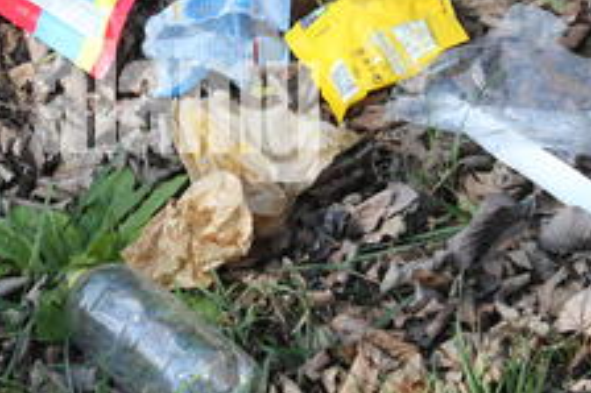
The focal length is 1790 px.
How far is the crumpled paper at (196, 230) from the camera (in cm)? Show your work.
Endpoints: (140, 273), (240, 180)
Actual size ≈ 28.4 cm
Size in pixels = √((240 - 140)² + (273 - 180)²) = 137 px
Distance = focal length × actual size / size in pixels = 1790 × 28.4 / 137 = 371.1 cm
